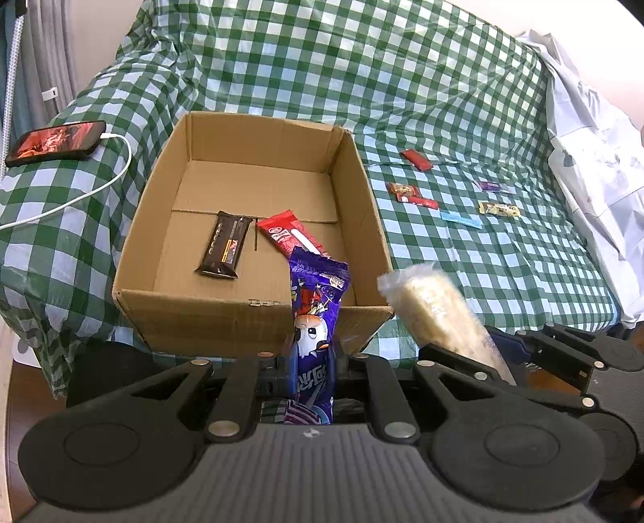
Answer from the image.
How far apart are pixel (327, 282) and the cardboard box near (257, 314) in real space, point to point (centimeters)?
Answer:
13.3
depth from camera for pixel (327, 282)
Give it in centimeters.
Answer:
14.5
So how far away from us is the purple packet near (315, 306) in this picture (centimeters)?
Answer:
14.0
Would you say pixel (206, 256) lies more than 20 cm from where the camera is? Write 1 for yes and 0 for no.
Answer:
1
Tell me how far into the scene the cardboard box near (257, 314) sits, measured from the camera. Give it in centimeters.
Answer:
26.1
